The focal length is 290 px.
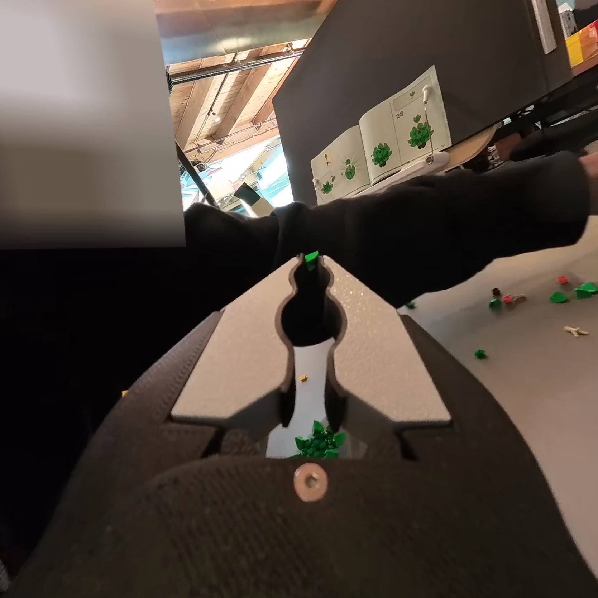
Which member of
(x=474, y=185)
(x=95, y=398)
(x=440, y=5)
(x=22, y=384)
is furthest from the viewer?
(x=440, y=5)

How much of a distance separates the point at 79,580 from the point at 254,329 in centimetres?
5.7

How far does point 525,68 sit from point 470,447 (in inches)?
15.17

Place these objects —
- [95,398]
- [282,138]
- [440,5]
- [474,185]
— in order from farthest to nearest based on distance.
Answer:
[282,138], [440,5], [95,398], [474,185]

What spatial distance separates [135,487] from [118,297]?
0.697 feet

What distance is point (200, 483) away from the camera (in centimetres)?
5.2

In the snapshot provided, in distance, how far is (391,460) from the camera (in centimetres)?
5.4

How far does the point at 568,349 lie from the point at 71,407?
37.2 centimetres

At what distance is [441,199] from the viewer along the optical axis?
0.800 ft

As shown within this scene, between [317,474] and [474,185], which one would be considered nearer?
[317,474]

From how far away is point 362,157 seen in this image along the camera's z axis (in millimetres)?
449

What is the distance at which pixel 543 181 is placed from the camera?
0.223 m

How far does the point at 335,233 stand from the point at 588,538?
9.18 inches

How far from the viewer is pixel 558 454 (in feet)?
0.494

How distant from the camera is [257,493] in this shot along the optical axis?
0.051 meters

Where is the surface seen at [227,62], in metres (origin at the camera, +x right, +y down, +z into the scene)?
(-1.056, -3.542, 4.170)

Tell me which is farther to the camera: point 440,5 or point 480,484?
point 440,5

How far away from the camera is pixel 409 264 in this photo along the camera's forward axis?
10.11 inches

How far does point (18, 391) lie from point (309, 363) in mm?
276

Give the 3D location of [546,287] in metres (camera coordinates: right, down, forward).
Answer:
(0.228, -0.011, 0.253)

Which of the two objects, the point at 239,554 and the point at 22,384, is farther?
the point at 22,384

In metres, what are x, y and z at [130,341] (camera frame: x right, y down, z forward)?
(-0.137, 0.034, 0.247)

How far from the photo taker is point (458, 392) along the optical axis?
69 mm
